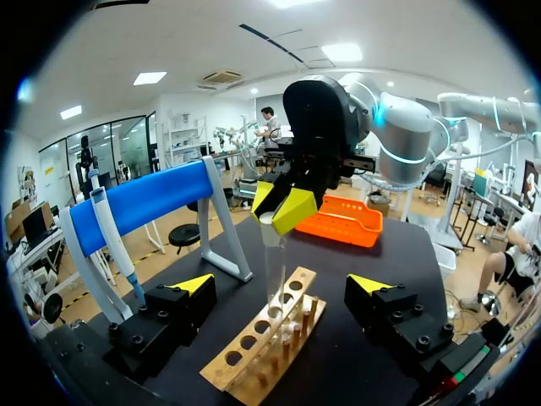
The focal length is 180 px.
**Question:** Find the distance between the rack at pixel (254, 356) and the spot at pixel (140, 112).
A. 3960 mm
B. 2476 mm
C. 6332 mm
**Answer:** C

**Question:** Which sits in front relative to the camera, the tube at pixel (275, 263) or the spot at pixel (291, 280)?
A. the spot at pixel (291, 280)
B. the tube at pixel (275, 263)
**Answer:** B

**Question:** The spot at pixel (338, 297): more than 700 mm from the lens or not?
A. No
B. Yes
**Answer:** A

**Question:** Depth to the spot at pixel (249, 96), please.
A. 5241 mm
B. 9486 mm
**Answer:** A

**Question:** What's the camera depth reading for the rack at pixel (254, 356)?
A. 160 mm
B. 58 mm
C. 96 mm
D. 35 mm
**Answer:** A

**Question:** Where along the depth axis is the spot at pixel (140, 112), counting from the camera?
A. 7702 mm
B. 3623 mm
C. 34796 mm
D. 16371 mm
**Answer:** B

**Question:** Which of the spot at pixel (274, 95) and the spot at pixel (297, 305) is at the greater distance from the camera?
A. the spot at pixel (297, 305)
B. the spot at pixel (274, 95)
**Answer:** B

**Question:** How far would I have to move to get from the spot at pixel (291, 280) to the tube at pixel (275, 263) in a straight line?
A. 270 mm
B. 127 mm
C. 28 mm
D. 60 mm
**Answer:** B

